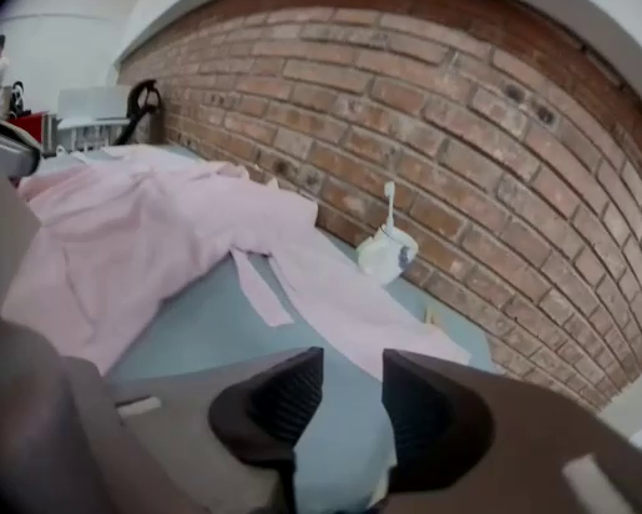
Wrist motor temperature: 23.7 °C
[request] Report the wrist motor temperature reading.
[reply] The wrist motor temperature is 23.7 °C.
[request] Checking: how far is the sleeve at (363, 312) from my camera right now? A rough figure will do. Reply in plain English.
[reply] It's roughly 25 centimeters from the lens.
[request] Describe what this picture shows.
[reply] A dark two-fingered gripper is held over a blue-grey surface with a pink garment spread across it and a white cup holding a toothbrush near the wall.
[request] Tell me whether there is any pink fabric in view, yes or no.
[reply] Yes, there is.
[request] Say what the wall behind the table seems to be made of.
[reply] The wall seems to be made of bricks.
